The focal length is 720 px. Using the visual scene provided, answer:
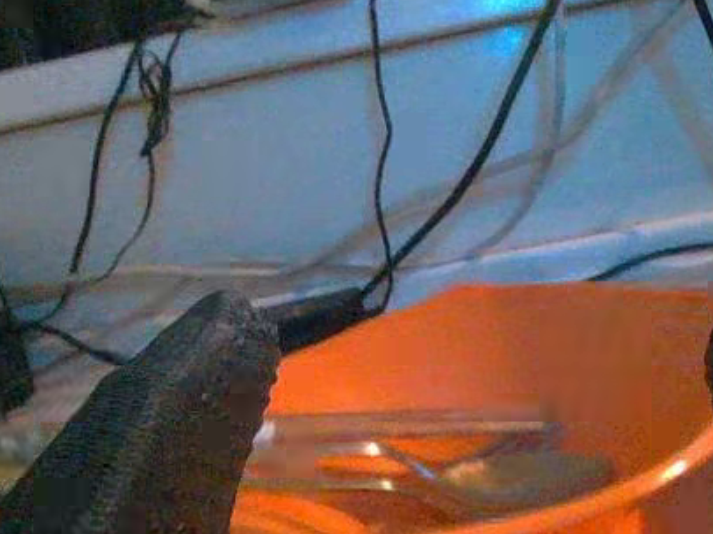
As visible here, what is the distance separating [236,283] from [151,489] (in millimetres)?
490

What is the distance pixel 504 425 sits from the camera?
0.279m

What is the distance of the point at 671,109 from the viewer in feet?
1.614

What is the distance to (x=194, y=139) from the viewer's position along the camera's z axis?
540mm

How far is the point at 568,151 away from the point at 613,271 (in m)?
0.094

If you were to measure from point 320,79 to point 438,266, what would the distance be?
16.1cm

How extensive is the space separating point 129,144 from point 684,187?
41.1 cm

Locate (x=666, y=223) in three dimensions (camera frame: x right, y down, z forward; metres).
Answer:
(0.229, -0.032, 0.506)

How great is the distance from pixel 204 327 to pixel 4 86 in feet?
1.711

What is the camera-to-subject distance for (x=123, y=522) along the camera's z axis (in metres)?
0.064

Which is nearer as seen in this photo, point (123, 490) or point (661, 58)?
point (123, 490)

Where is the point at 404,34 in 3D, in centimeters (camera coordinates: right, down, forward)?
(3.4, -15.8, 48.8)

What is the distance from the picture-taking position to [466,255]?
1.764 ft

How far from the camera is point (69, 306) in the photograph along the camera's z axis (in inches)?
22.92

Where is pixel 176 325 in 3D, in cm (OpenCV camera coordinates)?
(-2.2, 0.7, 9.3)

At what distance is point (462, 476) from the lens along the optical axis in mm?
246

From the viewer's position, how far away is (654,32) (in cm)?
48.0

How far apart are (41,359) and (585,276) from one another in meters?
0.422

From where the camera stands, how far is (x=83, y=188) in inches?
22.16

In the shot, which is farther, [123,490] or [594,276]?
[594,276]
